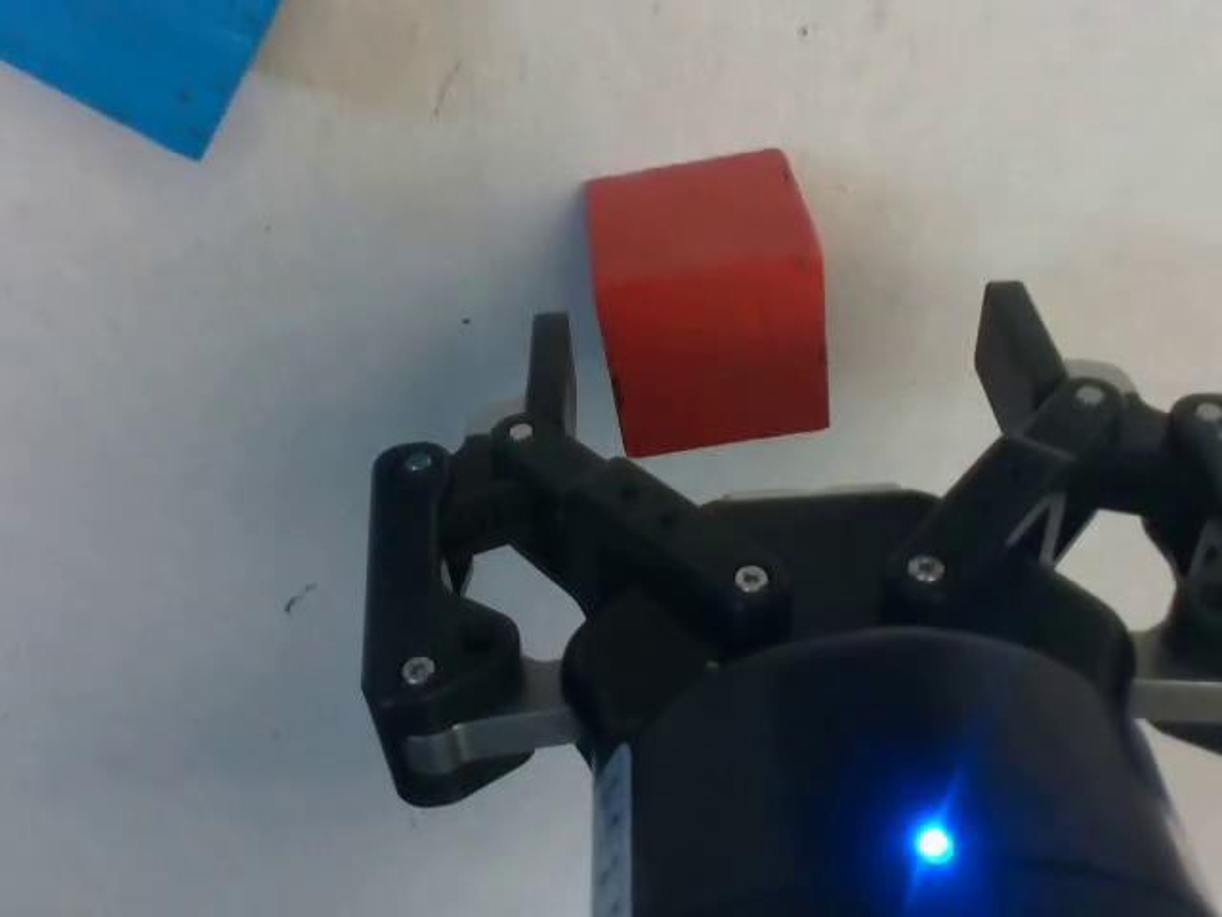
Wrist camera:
1. Suppose a haze effect is added that grows stronger toward the top of the picture; which of the blue block seen at (x=159, y=65) or the red block seen at (x=707, y=256) looks hazier?
the blue block
2. Suppose the red block seen at (x=707, y=256) and the blue block seen at (x=159, y=65) switched positions. On which side of the blue block seen at (x=159, y=65) would the red block seen at (x=707, y=256) then be, left or right?
left
